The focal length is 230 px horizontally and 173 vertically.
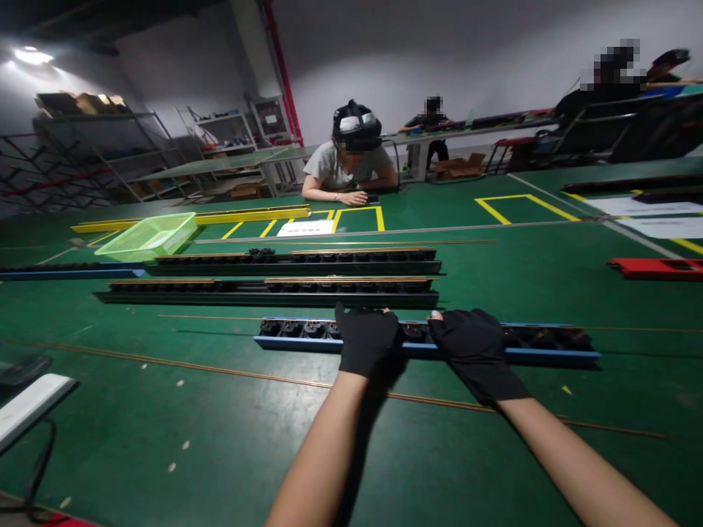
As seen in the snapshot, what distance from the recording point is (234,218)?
100.3 centimetres

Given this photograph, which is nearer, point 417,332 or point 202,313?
point 417,332

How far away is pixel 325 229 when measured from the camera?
860 millimetres

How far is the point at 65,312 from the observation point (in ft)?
1.81

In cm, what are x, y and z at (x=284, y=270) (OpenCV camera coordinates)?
(-18.2, 2.5, 60.1)

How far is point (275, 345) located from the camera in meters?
0.40

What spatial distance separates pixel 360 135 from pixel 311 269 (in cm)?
74.8

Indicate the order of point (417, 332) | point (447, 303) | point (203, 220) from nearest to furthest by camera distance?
point (417, 332) < point (447, 303) < point (203, 220)

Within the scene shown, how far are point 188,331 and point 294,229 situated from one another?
58.7cm

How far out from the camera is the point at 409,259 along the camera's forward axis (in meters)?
0.58

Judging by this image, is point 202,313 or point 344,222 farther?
point 344,222

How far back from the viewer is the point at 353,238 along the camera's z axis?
74.6 centimetres

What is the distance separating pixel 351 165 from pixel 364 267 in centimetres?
85.6

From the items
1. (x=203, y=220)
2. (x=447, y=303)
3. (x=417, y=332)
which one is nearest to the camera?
(x=417, y=332)

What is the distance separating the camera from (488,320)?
37.4cm

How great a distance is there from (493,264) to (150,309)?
2.954 feet

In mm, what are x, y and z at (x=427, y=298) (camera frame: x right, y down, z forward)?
(145, 90, 474)

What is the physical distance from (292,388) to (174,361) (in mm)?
260

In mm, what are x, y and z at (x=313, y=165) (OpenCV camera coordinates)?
(-183, -618, 1057)

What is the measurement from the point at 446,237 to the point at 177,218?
3.977ft

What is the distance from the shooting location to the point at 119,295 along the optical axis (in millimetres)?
554

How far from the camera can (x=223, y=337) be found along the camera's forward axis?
0.46 meters
